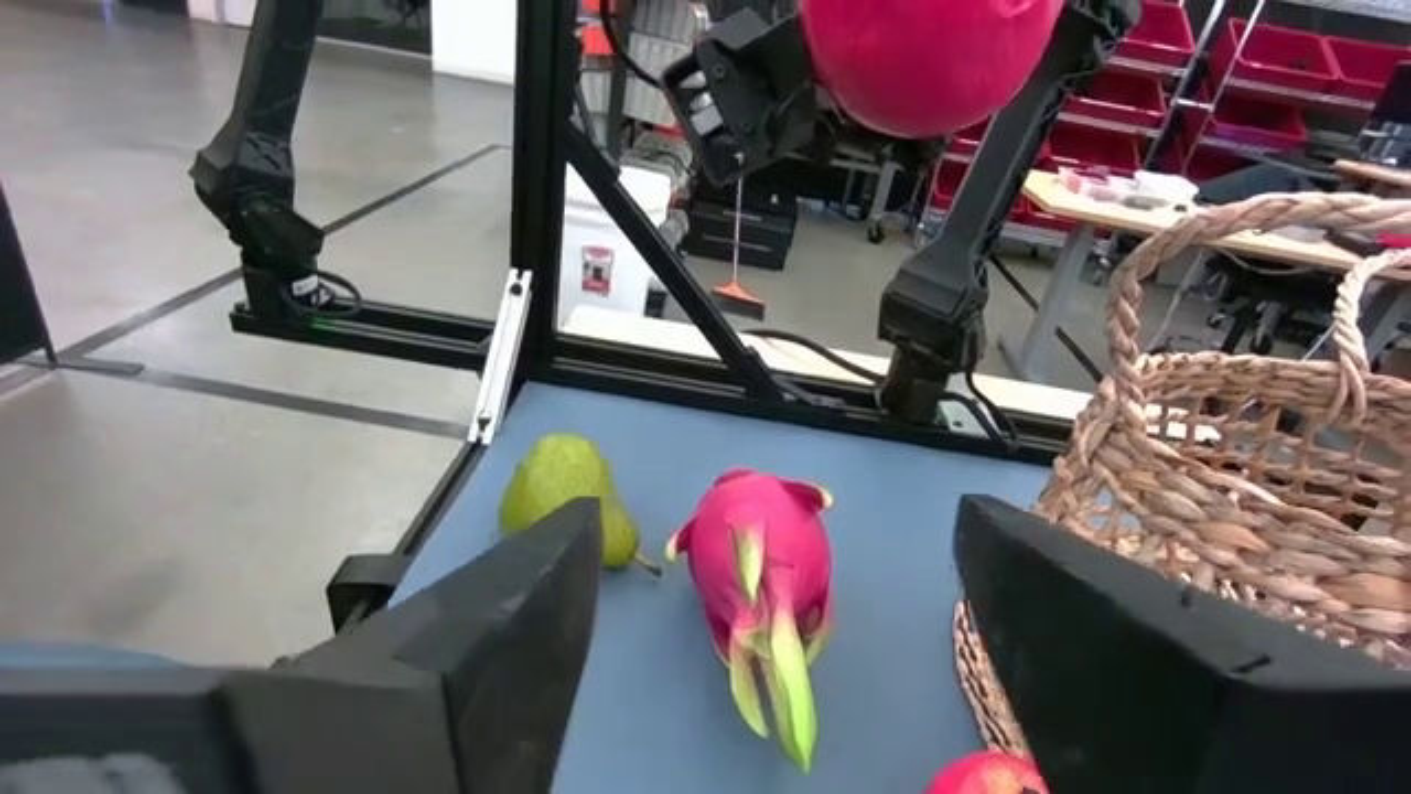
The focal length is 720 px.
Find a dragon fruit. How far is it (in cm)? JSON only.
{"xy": [759, 578], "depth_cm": 37.8}
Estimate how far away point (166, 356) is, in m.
2.084
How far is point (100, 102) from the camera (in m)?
4.045
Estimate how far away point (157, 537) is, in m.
1.502
